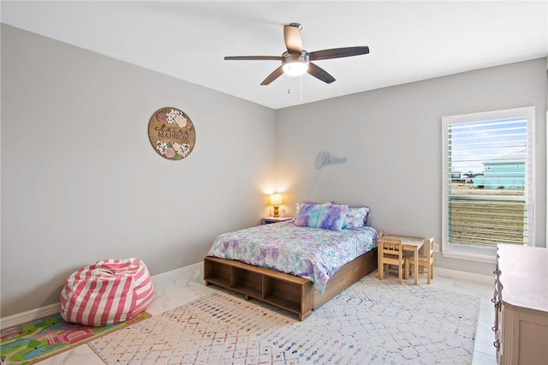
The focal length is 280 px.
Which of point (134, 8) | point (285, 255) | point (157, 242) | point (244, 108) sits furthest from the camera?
point (244, 108)

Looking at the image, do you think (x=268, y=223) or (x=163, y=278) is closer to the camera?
(x=163, y=278)

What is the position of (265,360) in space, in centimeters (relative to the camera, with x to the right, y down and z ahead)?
(-7, 130, 203)

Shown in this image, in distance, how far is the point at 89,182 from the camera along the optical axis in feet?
9.90

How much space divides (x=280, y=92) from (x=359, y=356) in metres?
3.64

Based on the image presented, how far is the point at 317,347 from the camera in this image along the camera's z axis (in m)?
2.17

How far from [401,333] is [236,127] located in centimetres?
365

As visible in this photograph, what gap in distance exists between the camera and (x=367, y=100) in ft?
14.1

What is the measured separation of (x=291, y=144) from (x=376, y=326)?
3483 mm

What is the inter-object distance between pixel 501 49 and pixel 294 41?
7.53ft

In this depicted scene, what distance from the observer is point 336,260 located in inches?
119

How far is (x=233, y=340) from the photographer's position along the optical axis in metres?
2.28

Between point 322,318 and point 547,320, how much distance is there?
1817mm

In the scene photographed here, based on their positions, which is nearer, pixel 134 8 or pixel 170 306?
pixel 134 8

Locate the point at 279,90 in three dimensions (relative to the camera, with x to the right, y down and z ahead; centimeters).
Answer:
(9, -143, 431)

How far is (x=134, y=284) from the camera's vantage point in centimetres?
272

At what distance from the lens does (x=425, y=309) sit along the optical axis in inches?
108

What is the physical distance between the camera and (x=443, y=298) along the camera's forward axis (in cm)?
300

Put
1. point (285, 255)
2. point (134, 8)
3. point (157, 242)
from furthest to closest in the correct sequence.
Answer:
point (157, 242), point (285, 255), point (134, 8)

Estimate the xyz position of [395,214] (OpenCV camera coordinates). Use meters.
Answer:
(1.77, 0.47, 4.06)

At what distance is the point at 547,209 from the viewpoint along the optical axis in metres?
3.03

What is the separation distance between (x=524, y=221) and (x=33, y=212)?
5.19 metres
